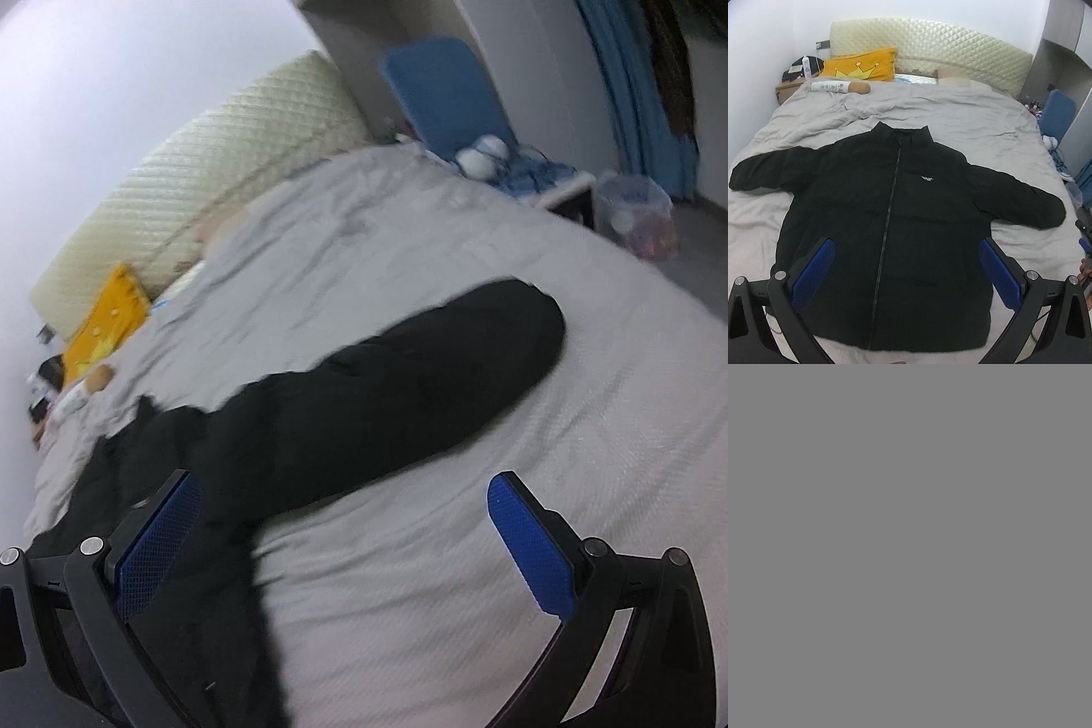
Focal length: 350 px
<question>How far from the camera would you say the spot at pixel (151, 625) is? In millimeters, please. No need to be exact. Just the number.</question>
<answer>261</answer>
<question>How far from the camera would you say the blue chair at (445, 95) is? In millimeters, please. No need to be exact. Just the number.</question>
<answer>779</answer>
<question>How far from the camera would you say the spot at pixel (320, 246) is? In millimeters, please. No need to be exact. Just the number.</question>
<answer>719</answer>
<question>How far from the camera would you say the spot at pixel (56, 272) is? In millimeters, please. No need to be exact. Just the number.</question>
<answer>1016</answer>
<question>How far from the camera would you say the spot at pixel (424, 410) is? In millimeters, please. No need to be exact. Just the number.</question>
<answer>311</answer>
<question>How far from the camera would you say the spot at pixel (535, 467) is? In millimeters, please. No need to be exact. Just the number.</question>
<answer>269</answer>
